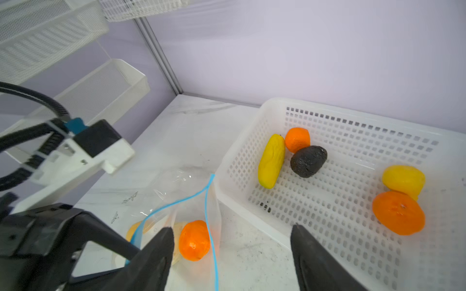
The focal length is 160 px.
If this photo were placed immediately to the right of another photo, would the yellow round be closer to the join than to this photo's outer edge?
=> No.
Imagine wiping the image blank with a sideways stroke beginning at the left border. Does the yellow round vanish ahead of the centre point?
=> No.
In the camera's view, should the gripper head left or right to get from the small orange ball at [297, 139] to the large orange ball at [398, 213]?
=> Right.
If the robot grabbed at the view's centre and missed the large orange ball at [398, 213], on which side of the large orange ball at [398, 213] did that attempt land, left or right?
=> Left.
Rotating the picture 90 degrees counterclockwise, which would sit farther left, the small orange ball at [297, 139] or the large orange ball at [398, 213]?
=> The small orange ball.
